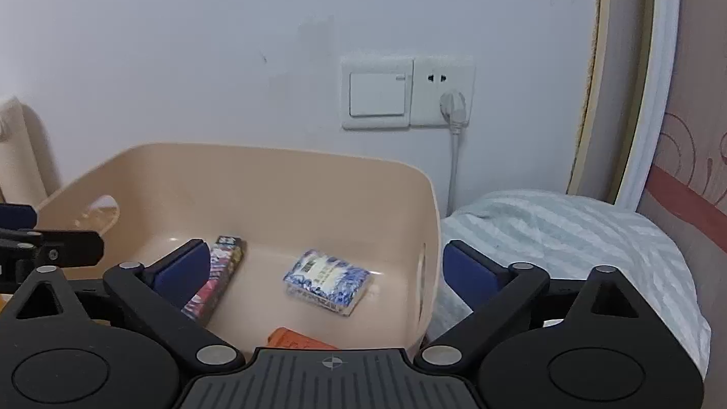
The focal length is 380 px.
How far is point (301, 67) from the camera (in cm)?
43.0
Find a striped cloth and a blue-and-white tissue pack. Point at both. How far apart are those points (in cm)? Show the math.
Striped cloth: pixel (559, 247), depth ≈ 31.0 cm
Blue-and-white tissue pack: pixel (326, 280), depth ≈ 31.2 cm
Offset across the image ≈ 22.1 cm
Depth offset = 31.2 - 31.0 = 0.2 cm
Distance = √(offset across the image² + depth offset²) = √(22.1² + 0.2²) = 22.1 cm
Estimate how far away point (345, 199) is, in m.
0.331
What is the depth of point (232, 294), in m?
0.322
